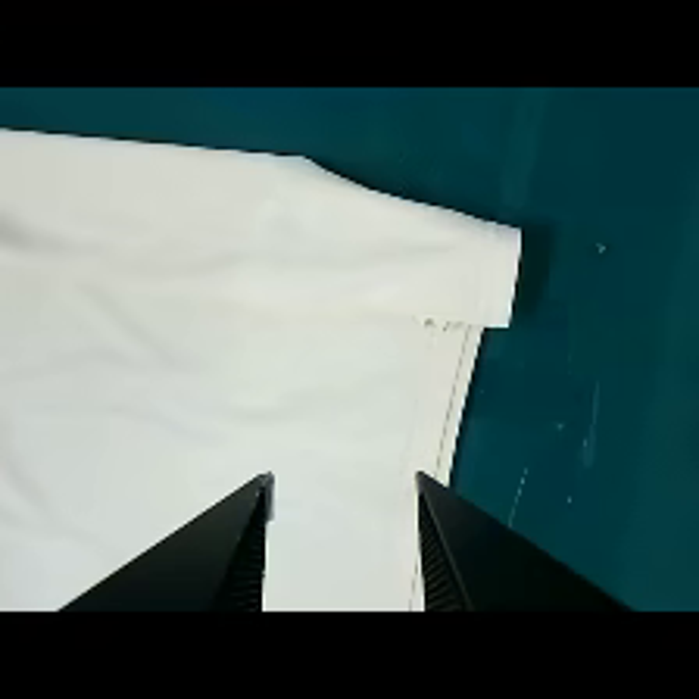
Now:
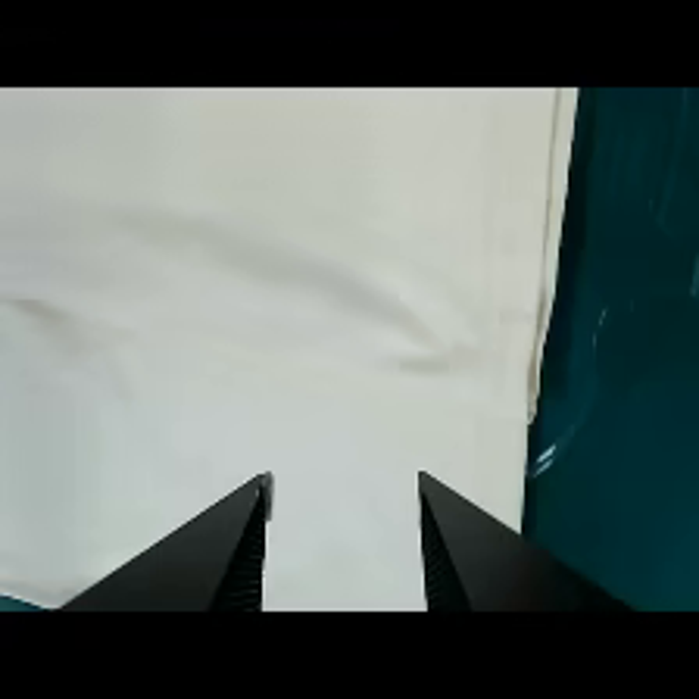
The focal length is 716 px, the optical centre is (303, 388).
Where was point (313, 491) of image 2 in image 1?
[312, 591]
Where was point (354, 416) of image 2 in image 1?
[347, 529]
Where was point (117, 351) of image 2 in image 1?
[171, 477]
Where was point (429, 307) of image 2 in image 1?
[404, 450]
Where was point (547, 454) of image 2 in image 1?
hidden
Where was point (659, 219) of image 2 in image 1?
[547, 399]
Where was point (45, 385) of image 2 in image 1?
[107, 503]
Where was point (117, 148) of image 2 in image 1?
[198, 335]
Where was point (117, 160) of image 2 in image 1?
[196, 343]
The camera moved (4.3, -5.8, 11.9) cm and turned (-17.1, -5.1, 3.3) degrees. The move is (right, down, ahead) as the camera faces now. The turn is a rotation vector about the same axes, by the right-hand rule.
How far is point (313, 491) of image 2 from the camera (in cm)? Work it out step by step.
Same point in image 1: (312, 591)
Lens distortion: small
Corrected for the turn = (312, 591) rotated by (17.1, 5.1, -3.3) degrees = (380, 370)
Shift in y = 370 - 491 = -121 px
Pixels from centre = 370 - 388 = -18 px
Depth = (focal length · move down - pixels from centre · move ahead) / shift = (716 · (-5.8) - (-18) · 11.9) / (-121) = (-4152.8 - (-214.2)) / (-121) = -3938.6 / (-121) = 32.6 cm
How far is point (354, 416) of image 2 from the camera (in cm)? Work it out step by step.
Same point in image 1: (347, 529)
Lens distortion: small
Corrected for the turn = (347, 529) rotated by (17.1, 5.1, -3.3) degrees = (413, 309)
Shift in y = 309 - 416 = -107 px
Pixels from centre = 309 - 388 = -79 px
Depth = (focal length · move down - pixels from centre · move ahead) / shift = (716 · (-5.8) - (-79) · 11.9) / (-107) = (-4152.8 - (-940.1)) / (-107) = -3212.7 / (-107) = 30.0 cm
